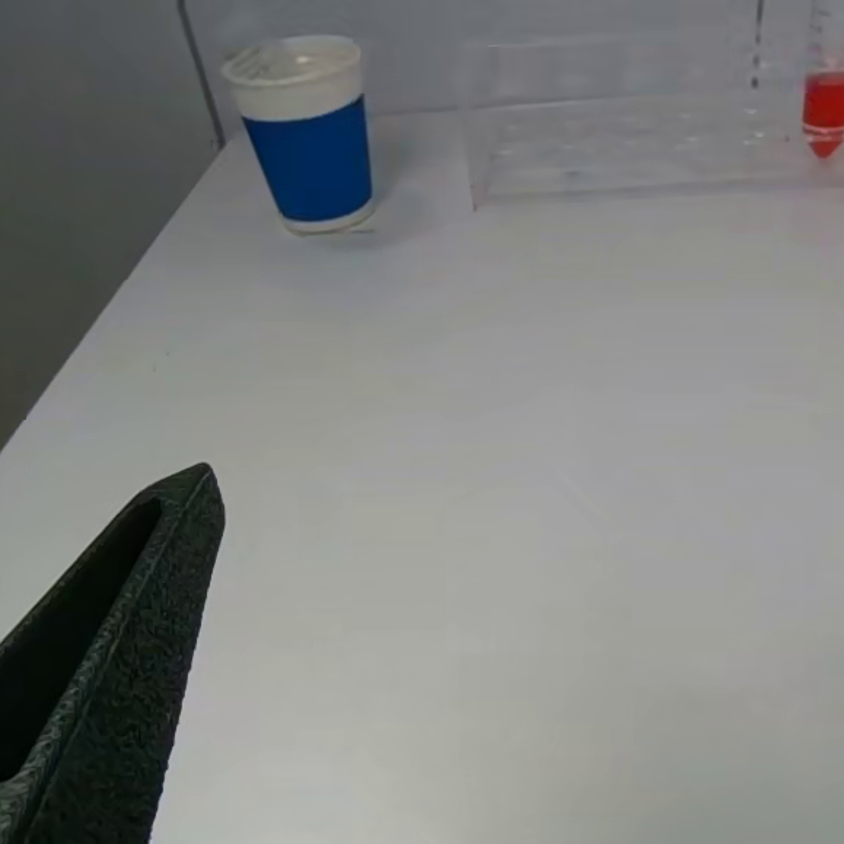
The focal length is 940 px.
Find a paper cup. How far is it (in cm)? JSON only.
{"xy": [296, 77], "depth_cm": 49.7}
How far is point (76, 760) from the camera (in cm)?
8.0
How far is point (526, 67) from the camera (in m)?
0.678
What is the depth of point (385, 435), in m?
0.413
